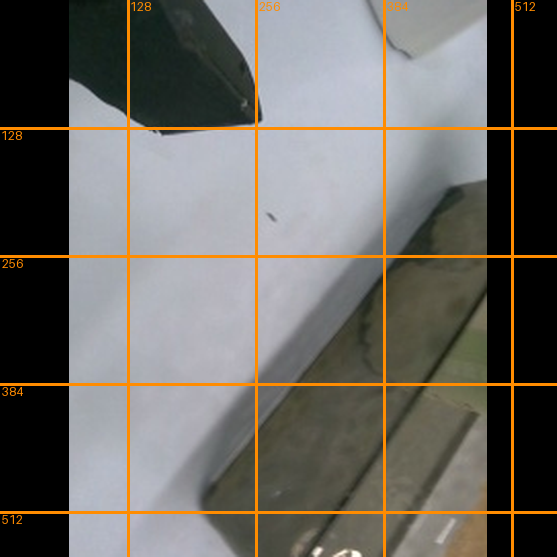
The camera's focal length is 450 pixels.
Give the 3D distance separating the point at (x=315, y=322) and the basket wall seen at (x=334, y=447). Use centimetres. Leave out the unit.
7.8

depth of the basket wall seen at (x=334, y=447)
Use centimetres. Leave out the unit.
18.4

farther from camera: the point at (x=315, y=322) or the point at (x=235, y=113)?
point at (x=315, y=322)

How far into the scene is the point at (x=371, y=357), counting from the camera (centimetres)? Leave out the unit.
21.5

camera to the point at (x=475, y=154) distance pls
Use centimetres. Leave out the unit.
31.9

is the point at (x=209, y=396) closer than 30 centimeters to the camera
yes

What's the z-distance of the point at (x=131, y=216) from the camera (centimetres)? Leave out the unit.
19.3

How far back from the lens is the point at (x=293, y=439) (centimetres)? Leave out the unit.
20.4

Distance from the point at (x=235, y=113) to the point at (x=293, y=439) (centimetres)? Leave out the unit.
16.2

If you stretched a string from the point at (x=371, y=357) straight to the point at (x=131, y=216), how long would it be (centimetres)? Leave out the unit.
12.8

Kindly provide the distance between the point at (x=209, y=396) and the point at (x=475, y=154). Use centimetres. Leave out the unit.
24.8

